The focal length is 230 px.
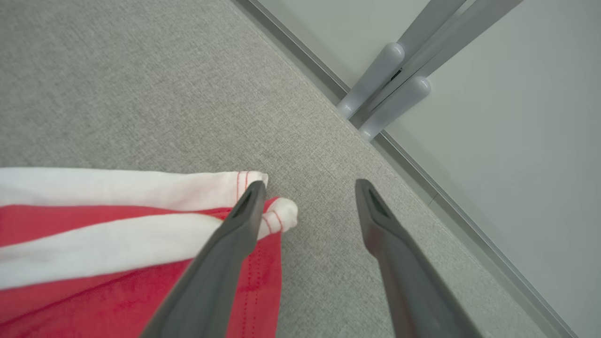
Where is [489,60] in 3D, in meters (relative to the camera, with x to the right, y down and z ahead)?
(0.245, -0.138, 0.290)

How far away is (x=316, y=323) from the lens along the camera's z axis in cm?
14.2

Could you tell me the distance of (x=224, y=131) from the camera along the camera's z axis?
6.23 inches

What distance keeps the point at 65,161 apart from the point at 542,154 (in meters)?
0.52

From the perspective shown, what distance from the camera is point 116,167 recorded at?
0.13 meters

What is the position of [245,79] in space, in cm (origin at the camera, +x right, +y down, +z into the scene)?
(-4.1, -6.8, 17.7)

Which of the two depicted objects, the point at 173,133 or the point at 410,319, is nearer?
the point at 410,319

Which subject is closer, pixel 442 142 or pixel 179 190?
pixel 179 190

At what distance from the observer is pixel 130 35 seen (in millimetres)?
155

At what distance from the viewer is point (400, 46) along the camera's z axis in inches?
14.01

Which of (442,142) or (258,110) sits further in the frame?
(442,142)

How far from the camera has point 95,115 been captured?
0.13m

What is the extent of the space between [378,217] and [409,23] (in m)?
0.36

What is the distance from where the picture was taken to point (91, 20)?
14.8 centimetres

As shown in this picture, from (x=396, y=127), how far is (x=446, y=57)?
16.2 cm

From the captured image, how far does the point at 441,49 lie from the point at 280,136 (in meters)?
0.29

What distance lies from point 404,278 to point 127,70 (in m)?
0.19

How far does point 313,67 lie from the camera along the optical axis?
1.547 ft

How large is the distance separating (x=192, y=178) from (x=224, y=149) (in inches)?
1.09

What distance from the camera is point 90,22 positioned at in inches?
5.81

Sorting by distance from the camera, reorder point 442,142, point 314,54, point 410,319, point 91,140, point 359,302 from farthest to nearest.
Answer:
point 314,54 > point 442,142 > point 359,302 > point 91,140 > point 410,319

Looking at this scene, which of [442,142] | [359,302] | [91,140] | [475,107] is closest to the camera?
[91,140]

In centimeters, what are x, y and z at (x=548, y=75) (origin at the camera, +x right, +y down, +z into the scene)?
(29.5, -10.9, 25.8)
